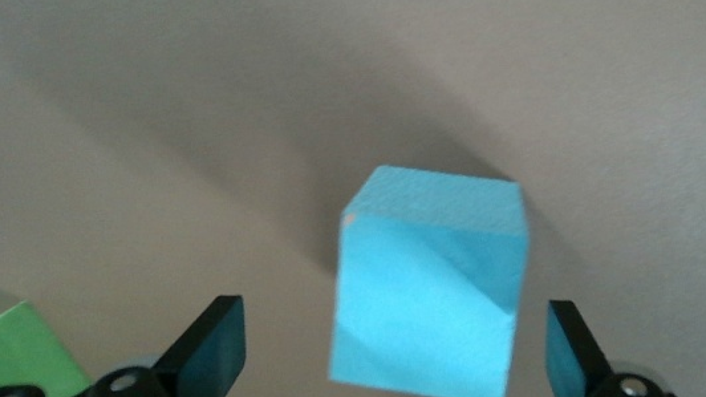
(1) Toward which side of the frame must the green block at pixel (27, 352) be moved to get to the light blue block at pixel (427, 292)? Say left or right.
Solution: right
(2) The light blue block at pixel (427, 292) doesn't move, so does the green block at pixel (27, 352) have to travel farther from the camera or closer to the camera to get to it?
Solution: closer
